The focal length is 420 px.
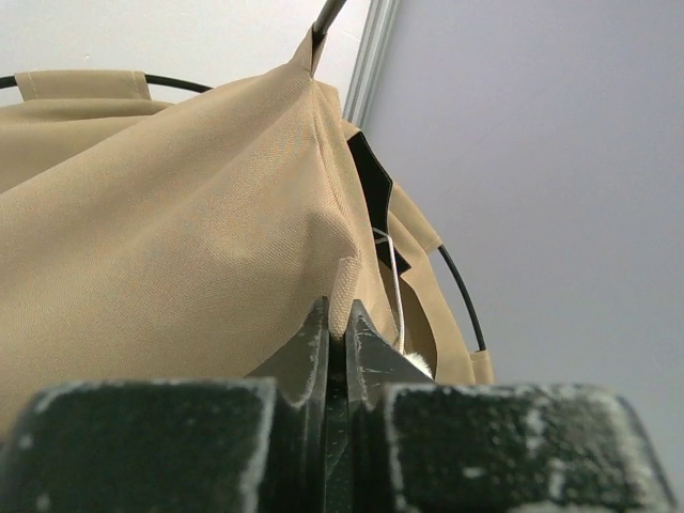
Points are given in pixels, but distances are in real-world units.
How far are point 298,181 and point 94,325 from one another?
0.100 metres

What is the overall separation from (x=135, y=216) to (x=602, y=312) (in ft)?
1.651

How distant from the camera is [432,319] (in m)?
0.362

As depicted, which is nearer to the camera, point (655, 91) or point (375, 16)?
point (655, 91)

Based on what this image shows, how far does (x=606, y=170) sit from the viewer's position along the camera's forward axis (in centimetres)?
46.3

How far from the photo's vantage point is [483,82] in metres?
0.537

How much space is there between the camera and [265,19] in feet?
1.579

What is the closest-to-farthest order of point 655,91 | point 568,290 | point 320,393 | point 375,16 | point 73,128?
point 320,393 < point 73,128 < point 655,91 < point 568,290 < point 375,16

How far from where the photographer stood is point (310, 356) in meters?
0.093

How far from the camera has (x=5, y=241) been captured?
18.3 centimetres

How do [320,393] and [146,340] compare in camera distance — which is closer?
[320,393]

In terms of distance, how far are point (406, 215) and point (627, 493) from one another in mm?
342

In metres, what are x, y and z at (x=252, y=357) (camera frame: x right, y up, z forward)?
(-0.036, -0.038, 0.163)

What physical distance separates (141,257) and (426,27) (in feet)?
1.815

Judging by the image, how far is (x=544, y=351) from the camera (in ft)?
1.746

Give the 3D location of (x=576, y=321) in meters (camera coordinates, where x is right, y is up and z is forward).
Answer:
(0.281, -0.075, 0.505)

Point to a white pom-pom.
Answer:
(419,363)

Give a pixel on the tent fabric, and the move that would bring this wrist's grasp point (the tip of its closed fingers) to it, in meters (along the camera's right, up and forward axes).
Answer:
(192, 235), offset (-0.060, 0.027, 0.019)

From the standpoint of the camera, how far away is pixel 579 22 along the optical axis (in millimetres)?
455
